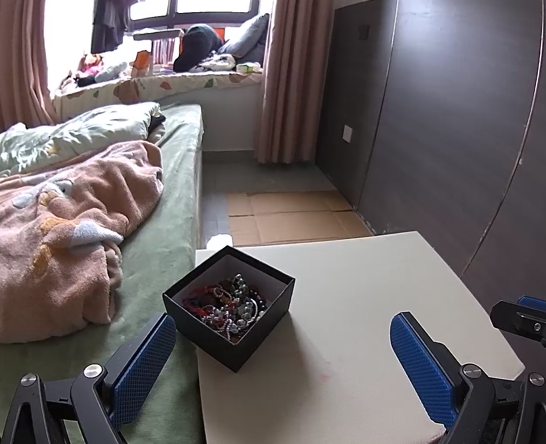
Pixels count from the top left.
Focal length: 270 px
depth margin the cream worktop at pixel (365, 304) over the open black box at pixel (231, 319)	73 millimeters.
lens-to-spot at pixel (190, 402) distance	222 millimeters.
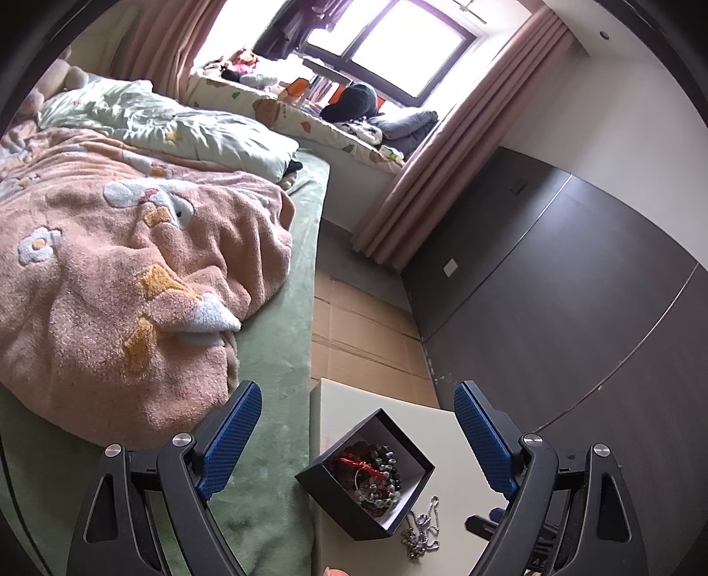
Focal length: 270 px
depth margin the spot at pixel (475, 511) over the spot at pixel (160, 315)	132 millimeters.
lens-to-pale green quilt at pixel (177, 127) distance	506 millimeters.
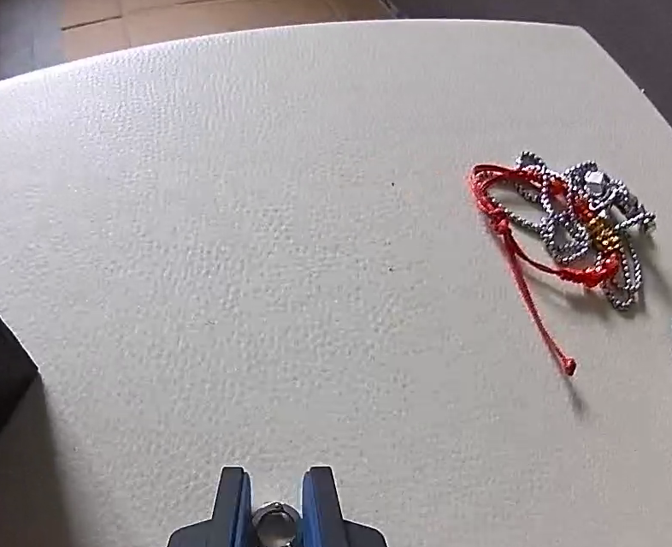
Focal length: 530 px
depth margin the pale table at pixel (269, 198) over the spot at pixel (15, 299)	36 millimeters.
lens-to-spot at pixel (477, 429) distance	143 millimeters.
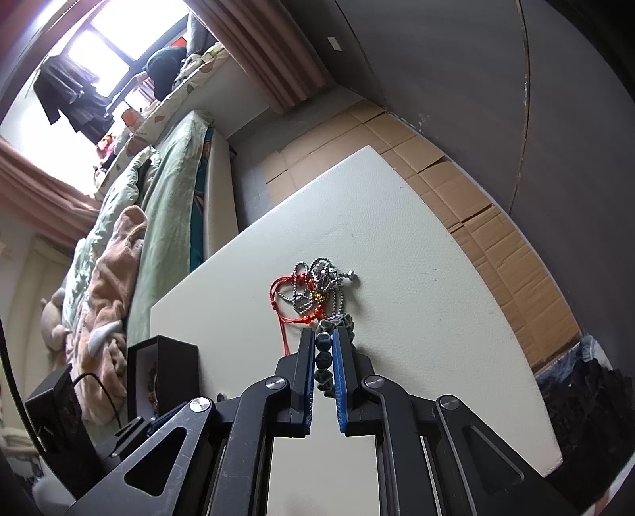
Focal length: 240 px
lens-to-beads at pixel (324, 358) distance	118 millimeters.
